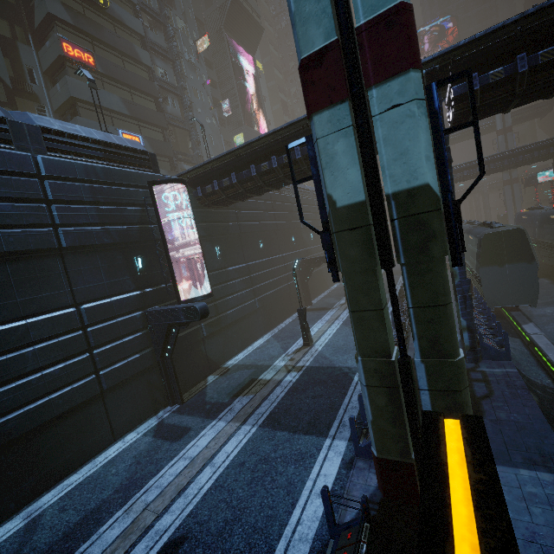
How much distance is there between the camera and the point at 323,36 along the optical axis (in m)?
5.47

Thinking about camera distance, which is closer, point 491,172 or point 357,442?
point 357,442

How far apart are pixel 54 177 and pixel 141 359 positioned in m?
8.45

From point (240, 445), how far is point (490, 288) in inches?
679

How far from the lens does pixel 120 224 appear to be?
1310cm

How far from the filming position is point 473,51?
9.84 metres

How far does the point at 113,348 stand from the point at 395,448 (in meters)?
11.3

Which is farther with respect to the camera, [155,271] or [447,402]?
[155,271]

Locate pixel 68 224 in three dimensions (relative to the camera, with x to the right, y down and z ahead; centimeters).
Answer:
(-839, -211, 1116)

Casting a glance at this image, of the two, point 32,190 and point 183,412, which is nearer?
point 32,190

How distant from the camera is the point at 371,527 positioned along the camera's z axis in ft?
18.2

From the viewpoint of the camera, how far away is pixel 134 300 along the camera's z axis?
13078 millimetres

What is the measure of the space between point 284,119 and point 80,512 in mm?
82982

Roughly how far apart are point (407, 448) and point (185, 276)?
13.8 meters

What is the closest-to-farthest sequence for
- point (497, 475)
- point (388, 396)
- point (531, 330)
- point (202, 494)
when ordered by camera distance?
point (497, 475)
point (388, 396)
point (202, 494)
point (531, 330)

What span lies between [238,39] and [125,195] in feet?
161

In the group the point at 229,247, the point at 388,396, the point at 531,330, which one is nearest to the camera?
the point at 388,396

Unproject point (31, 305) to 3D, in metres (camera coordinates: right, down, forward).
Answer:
(-8.80, 1.01, 9.93)

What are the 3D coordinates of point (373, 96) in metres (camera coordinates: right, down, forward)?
(1.83, -3.43, 5.26)

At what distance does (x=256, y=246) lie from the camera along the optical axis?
2320 cm

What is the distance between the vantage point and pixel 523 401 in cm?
905

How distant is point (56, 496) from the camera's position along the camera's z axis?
365 inches

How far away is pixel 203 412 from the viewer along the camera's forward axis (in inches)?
495
